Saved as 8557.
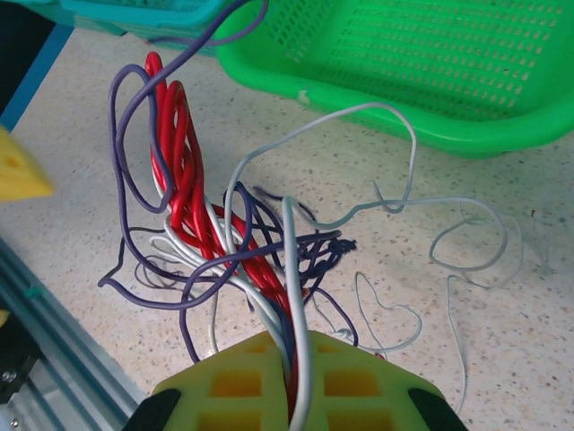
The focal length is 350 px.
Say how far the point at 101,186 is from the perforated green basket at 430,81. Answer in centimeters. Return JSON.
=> {"value_cm": 38.3}
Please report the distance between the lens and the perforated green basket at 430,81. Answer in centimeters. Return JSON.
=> {"value_cm": 29.0}
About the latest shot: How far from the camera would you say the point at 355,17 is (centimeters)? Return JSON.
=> {"value_cm": 33.8}
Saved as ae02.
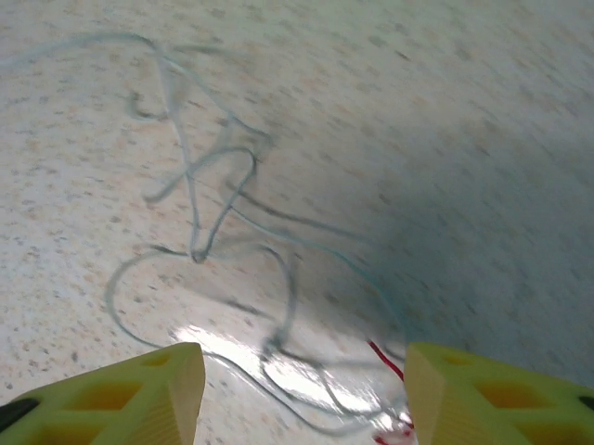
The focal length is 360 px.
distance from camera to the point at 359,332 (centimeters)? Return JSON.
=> {"value_cm": 14.0}
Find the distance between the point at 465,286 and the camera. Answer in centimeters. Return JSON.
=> {"value_cm": 13.0}
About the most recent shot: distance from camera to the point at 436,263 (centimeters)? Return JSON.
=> {"value_cm": 13.3}
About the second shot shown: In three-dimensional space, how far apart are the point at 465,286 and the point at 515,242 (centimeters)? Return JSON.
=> {"value_cm": 2.3}
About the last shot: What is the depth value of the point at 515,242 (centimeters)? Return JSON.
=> {"value_cm": 12.6}
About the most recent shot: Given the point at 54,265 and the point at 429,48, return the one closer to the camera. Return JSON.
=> {"value": "point at 429,48"}
